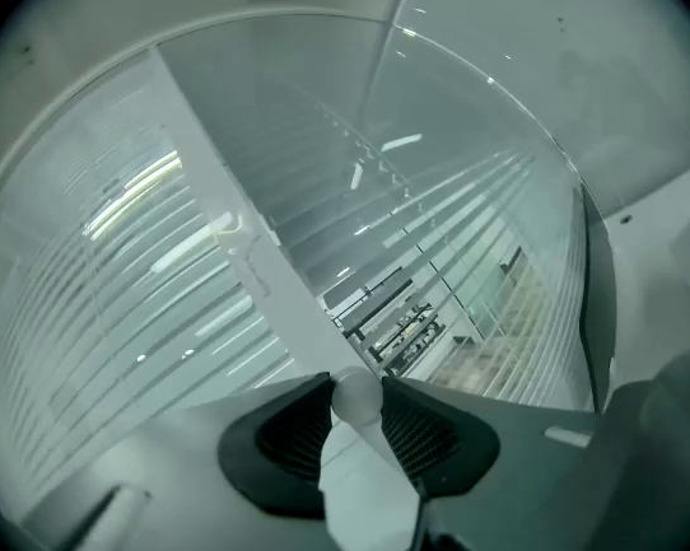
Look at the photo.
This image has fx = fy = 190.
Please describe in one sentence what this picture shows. The picture shows a wide-angle, green-tinted view of two dark gripper pads around a pale object, in front of a glass-like surface with striped bands and bright reflections, through which part of an indoor space is visible.
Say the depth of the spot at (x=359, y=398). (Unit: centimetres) 9.6 cm
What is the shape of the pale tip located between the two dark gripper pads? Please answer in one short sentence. The pale tip is rounded.
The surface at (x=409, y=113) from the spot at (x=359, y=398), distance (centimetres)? 39.8 cm
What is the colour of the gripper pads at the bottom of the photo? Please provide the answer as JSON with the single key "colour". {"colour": "black"}
